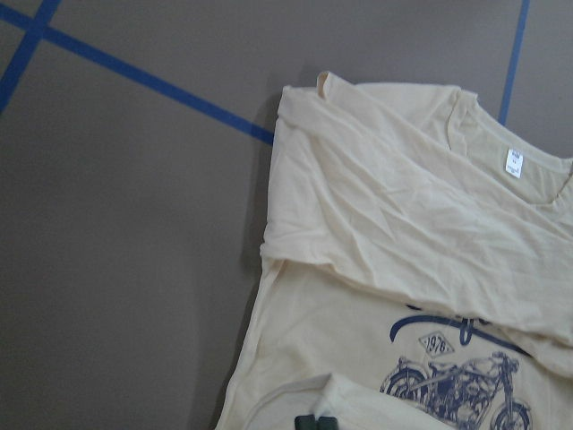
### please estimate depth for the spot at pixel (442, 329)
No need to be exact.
371 mm

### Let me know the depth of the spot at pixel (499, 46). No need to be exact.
438 mm

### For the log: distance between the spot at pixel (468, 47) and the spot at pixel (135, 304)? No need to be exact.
394 mm

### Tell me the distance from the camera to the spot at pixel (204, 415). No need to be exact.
295 mm

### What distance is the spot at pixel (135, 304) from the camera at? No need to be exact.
287 mm

